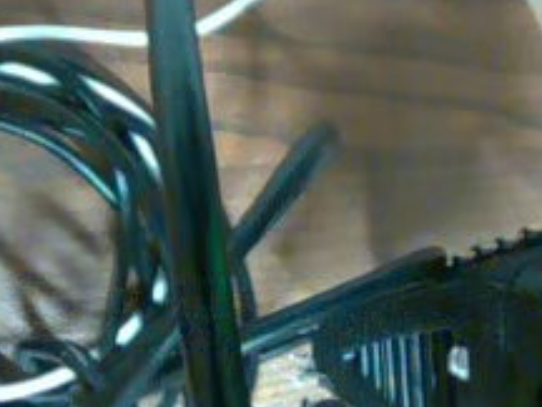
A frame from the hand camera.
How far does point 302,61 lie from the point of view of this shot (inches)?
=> 10.1 in
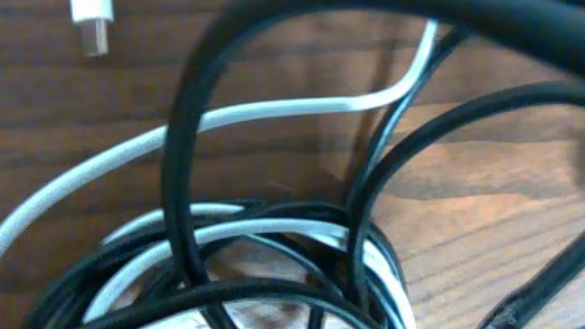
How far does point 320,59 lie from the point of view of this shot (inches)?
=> 5.6 in
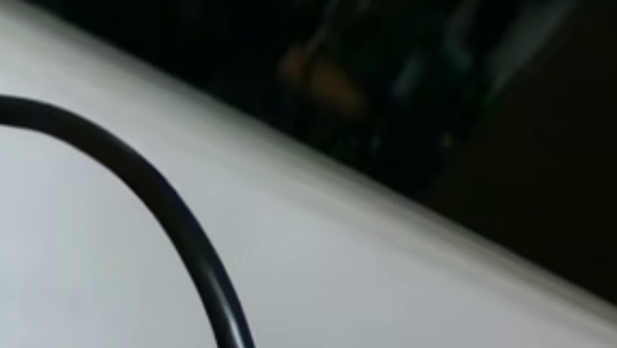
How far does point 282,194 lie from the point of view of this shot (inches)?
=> 25.8 in
